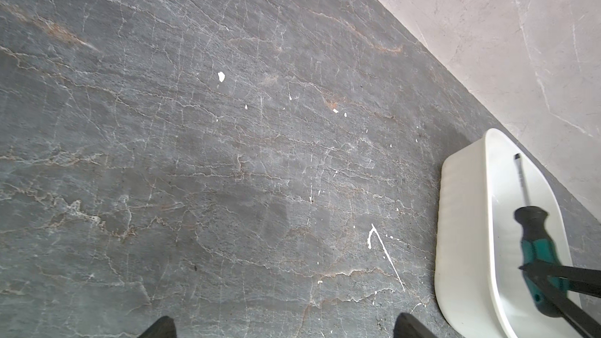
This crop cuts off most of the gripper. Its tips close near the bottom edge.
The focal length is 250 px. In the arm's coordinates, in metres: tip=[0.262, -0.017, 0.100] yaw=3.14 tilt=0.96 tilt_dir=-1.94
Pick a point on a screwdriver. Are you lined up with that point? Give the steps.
Screwdriver: at (529, 215)
Spot straight below the gripper: (228, 324)
Gap right in the picture ≈ 0.293 m
Gap up in the picture ≈ 0.091 m
Picture right, in the arm's axes = (cos(yaw), sin(yaw)) = (cos(3.14), sin(3.14)) = (-1.000, 0.002)
Picture up, in the arm's axes = (-sin(yaw), cos(yaw)) = (-0.002, -1.000)
Move = gap right * picture right + gap up * picture up = 0.293 * (-1.000, 0.002) + 0.091 * (-0.002, -1.000) = (-0.293, -0.090) m
Goal = tip + move = (0.262, -0.017) + (-0.293, -0.090) = (-0.031, -0.107) m
Length of the move = sqrt((-0.293)^2 + (-0.090)^2) = 0.307 m
Lined up (within 0.02 m)? 0.307 >= 0.02, so no
